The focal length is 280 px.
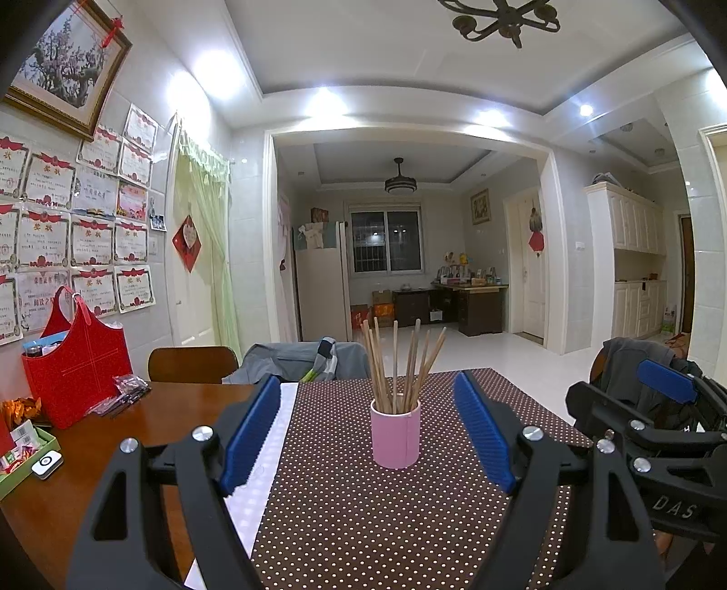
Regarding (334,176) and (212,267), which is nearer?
(212,267)

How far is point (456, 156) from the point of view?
3.591 meters

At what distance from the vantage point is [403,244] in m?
5.026

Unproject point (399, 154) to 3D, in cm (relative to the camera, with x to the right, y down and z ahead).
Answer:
(48.1, -215.9, 363.3)

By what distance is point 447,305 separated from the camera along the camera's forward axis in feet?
15.528

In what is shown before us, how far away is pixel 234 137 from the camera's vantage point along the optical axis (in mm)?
2274

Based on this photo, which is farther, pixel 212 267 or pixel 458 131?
pixel 458 131

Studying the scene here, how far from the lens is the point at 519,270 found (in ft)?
11.903

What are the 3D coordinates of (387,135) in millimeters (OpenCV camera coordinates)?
(233, -1796, 2592)

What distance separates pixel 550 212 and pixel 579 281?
0.902 m

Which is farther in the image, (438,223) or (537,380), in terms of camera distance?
(438,223)

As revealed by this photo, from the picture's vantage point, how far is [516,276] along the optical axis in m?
3.644

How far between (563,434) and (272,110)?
306.9cm

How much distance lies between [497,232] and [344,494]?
444.6cm

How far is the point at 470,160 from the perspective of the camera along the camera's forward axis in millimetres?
3649

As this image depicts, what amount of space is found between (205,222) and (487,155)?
3.624 metres

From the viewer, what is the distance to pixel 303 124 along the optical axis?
2.351 metres

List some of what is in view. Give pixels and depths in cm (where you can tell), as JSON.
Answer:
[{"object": "green tray", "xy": [22, 454]}, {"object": "red bag", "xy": [74, 369]}, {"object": "brown dotted table mat", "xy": [364, 513], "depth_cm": 30.9}, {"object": "chair", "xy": [193, 362], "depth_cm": 92.8}, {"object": "pink cup", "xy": [394, 437], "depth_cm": 40.2}, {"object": "wooden table", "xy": [64, 489]}]
